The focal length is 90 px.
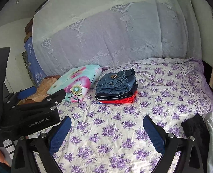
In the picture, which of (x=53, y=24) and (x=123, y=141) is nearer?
(x=123, y=141)

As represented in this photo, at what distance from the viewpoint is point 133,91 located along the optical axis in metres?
0.49

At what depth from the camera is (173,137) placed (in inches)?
2.30

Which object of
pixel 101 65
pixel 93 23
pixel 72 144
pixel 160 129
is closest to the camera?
pixel 160 129

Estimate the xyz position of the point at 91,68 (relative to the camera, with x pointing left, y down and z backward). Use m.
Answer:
(0.138, -0.167, -0.817)

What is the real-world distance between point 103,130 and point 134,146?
176 mm

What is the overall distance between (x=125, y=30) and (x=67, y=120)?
739 mm

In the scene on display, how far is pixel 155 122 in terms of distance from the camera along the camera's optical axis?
361 mm

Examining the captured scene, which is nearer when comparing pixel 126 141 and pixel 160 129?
pixel 160 129

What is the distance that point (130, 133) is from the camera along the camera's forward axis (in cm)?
35.3

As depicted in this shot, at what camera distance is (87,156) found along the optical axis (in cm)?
29.5

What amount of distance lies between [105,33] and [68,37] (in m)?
0.40

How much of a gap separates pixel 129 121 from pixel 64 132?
377 millimetres

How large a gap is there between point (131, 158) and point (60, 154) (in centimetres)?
33.4

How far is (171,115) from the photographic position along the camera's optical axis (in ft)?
1.18

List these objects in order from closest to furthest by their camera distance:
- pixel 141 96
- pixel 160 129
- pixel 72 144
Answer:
pixel 160 129 → pixel 72 144 → pixel 141 96

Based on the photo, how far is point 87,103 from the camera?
602mm

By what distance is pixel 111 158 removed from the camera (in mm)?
272

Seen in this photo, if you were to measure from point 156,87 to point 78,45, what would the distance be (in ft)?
2.59

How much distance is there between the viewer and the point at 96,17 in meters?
0.61

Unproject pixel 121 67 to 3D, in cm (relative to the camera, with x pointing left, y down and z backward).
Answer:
(-12.8, -16.0, -75.3)

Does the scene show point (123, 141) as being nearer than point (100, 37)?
Yes

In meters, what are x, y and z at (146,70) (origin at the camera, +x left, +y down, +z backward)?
(-0.299, -0.121, -0.621)
